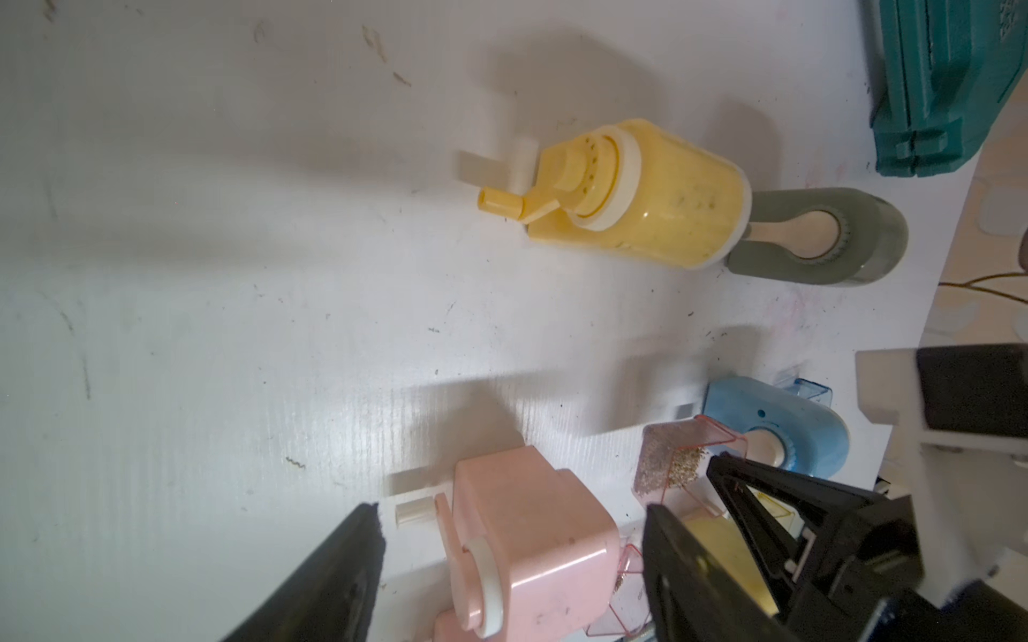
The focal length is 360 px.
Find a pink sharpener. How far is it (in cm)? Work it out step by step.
Location: (534, 544)
Opposite edges: (449, 561), (618, 529)
Size in the image = √((618 - 449)² + (561 - 529)²) = 172 px
Actual size ≈ 7.9 cm
Distance = focal length · actual size / size in the image = 360 · 7.9 / 172 = 16.5 cm
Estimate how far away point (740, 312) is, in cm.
30.3
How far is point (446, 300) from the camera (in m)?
0.18
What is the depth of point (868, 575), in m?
0.15
